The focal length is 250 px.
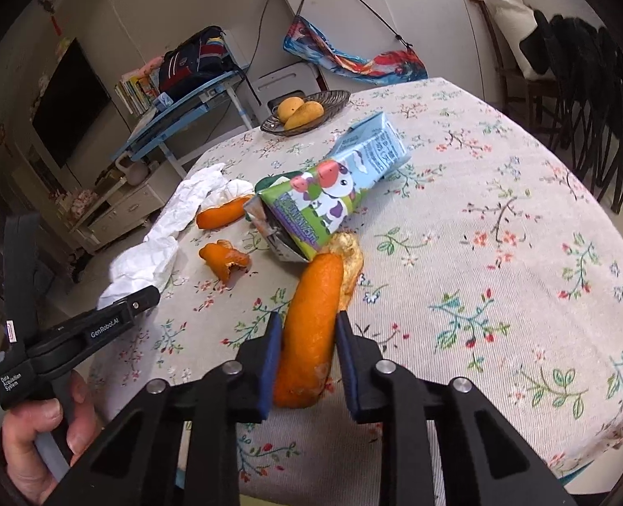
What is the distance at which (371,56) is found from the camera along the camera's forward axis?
83.0 centimetres

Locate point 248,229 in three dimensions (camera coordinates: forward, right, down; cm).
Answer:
(21.7, -5.5, -2.1)

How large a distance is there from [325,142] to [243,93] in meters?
1.106

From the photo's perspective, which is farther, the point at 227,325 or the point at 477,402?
the point at 227,325

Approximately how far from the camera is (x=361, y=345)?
8.9cm

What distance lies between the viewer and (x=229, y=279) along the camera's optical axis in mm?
182

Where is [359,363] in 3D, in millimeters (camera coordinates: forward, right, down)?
(79, 16, 38)

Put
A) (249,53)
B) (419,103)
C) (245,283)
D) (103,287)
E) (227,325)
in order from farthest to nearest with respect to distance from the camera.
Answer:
(103,287), (249,53), (419,103), (245,283), (227,325)

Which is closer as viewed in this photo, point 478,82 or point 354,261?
point 354,261

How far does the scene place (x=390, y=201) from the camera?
0.172 meters

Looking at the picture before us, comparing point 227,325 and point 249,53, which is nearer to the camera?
point 227,325

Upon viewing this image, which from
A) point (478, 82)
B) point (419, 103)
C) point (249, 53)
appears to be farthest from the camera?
point (249, 53)

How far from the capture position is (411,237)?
14.3cm

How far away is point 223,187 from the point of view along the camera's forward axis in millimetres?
251

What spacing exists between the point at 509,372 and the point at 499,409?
0.017 meters

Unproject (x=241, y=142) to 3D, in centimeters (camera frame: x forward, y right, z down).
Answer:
(40.2, -12.3, -19.6)

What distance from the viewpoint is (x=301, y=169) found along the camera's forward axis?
253 millimetres

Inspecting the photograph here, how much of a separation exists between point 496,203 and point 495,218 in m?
0.016

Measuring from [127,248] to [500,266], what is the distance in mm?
2062

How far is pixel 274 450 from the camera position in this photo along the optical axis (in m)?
0.089

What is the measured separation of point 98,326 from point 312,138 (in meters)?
0.302

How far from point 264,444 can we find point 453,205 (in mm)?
176

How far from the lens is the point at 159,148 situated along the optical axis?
1357 millimetres
